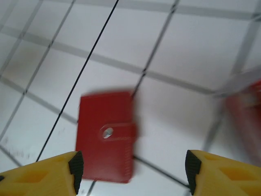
To point right at the credit cards at x=246, y=106, I need to shift 9.5 cm right and 0.8 cm up.
For the fingertips to be even with the credit cards at x=246, y=106, the arm must advance 4.9 cm.
